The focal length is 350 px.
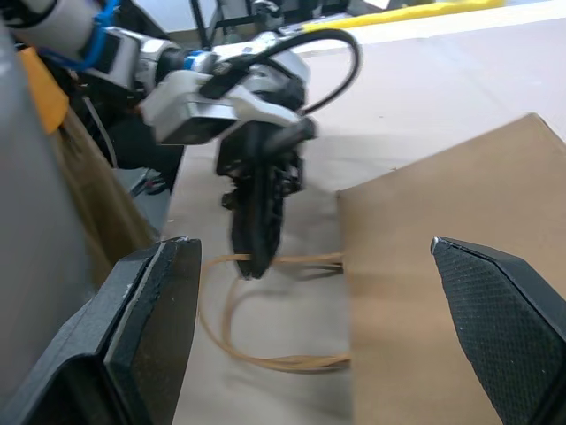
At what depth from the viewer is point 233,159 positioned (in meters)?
0.245

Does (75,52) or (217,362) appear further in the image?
(75,52)

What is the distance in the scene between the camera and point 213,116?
21.3cm

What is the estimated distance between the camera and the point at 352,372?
192mm

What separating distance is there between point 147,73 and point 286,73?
0.410 ft

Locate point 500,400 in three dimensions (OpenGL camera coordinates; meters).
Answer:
(0.046, -0.039, -0.072)

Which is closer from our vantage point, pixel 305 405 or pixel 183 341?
pixel 183 341

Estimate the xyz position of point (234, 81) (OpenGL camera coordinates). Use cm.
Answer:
(-2.7, 8.1, -21.6)

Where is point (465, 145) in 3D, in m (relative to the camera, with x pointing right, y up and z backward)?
(0.122, 0.044, -0.227)

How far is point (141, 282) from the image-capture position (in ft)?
0.224

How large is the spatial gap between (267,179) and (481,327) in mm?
182

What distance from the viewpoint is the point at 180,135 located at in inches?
8.69

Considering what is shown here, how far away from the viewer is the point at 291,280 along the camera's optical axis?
0.254m

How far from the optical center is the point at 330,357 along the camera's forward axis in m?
0.203

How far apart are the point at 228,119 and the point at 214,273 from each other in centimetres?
11.7

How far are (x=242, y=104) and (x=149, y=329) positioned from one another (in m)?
0.188

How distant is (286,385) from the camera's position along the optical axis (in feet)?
0.646

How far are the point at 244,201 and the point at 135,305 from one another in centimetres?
18.7

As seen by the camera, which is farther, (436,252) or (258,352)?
(258,352)

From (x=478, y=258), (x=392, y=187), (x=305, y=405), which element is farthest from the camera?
(x=392, y=187)

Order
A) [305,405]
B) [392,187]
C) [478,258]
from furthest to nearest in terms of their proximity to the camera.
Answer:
1. [392,187]
2. [305,405]
3. [478,258]

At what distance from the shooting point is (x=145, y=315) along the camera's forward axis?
0.063 metres
